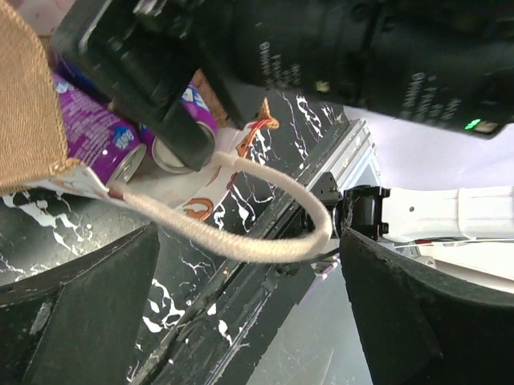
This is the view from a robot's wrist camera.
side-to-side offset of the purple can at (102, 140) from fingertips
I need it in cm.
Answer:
left 10.4 centimetres
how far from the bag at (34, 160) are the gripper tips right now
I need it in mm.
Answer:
~119 millimetres
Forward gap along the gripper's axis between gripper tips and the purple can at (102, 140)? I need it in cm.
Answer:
~8.8 centimetres
